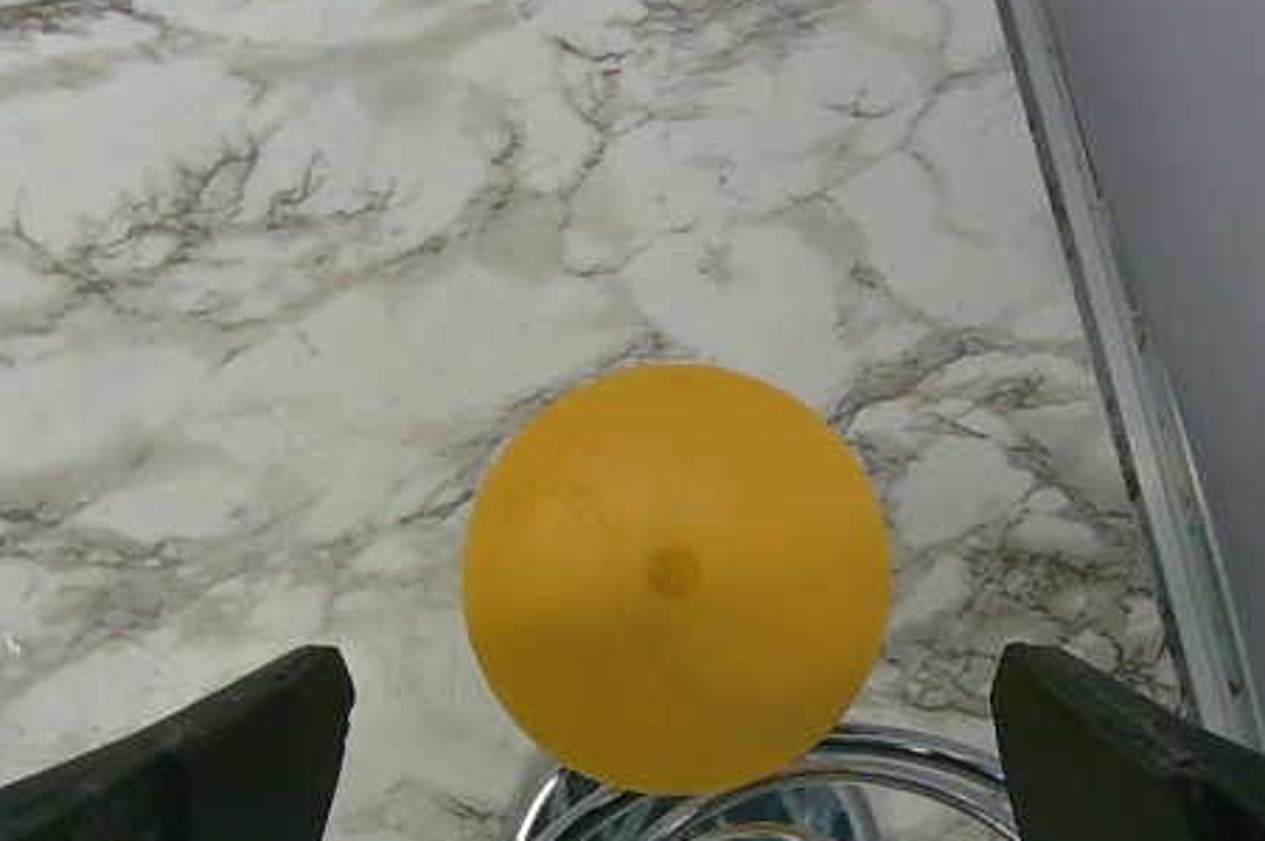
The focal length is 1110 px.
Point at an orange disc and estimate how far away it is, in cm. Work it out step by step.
Position in the image: (680, 587)
Endpoints: (485, 674), (869, 482)
Size in the image = √((869 - 485)² + (674 - 482)²) = 429 px
True size ≈ 7.4 cm
Depth = focal length · true size / size in the image = 1110 · 7.4 / 429 = 19.1 cm
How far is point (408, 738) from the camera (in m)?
0.42
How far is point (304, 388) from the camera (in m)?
0.43
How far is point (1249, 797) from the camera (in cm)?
8.8
